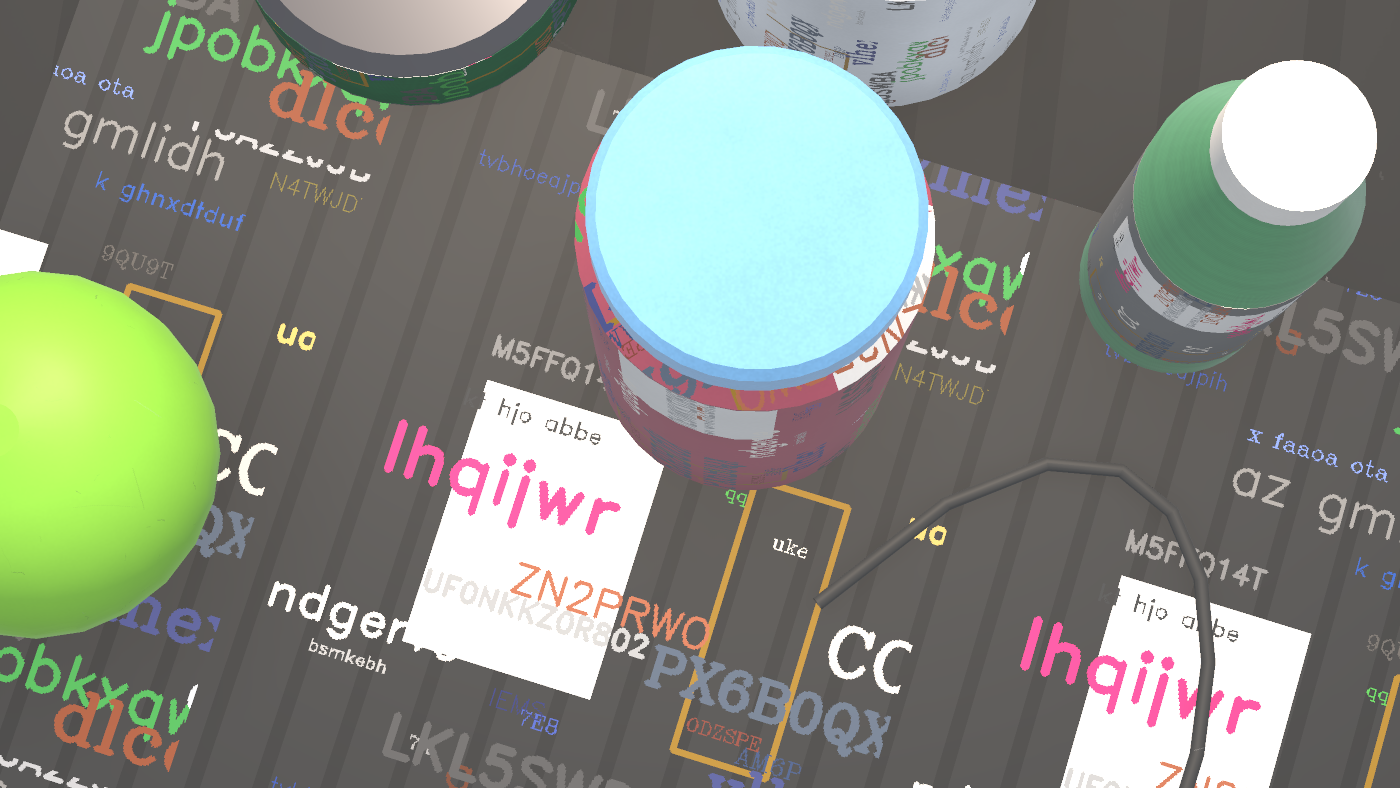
1. Depth to the bottle seen at (1229, 216), please. (in m)
About 0.554 m
2. Depth to the spot at pixel (1176, 94), please. (in m)
About 0.683 m
3. Depth to the jar seen at (752, 263), please. (in m)
About 0.520 m
4. Depth to the spot at pixel (104, 367), please. (in m)
About 0.602 m
5. Depth to the spot at pixel (270, 594), please. (in m)
About 0.664 m
6. Depth to the spot at pixel (780, 774), please. (in m)
About 0.657 m
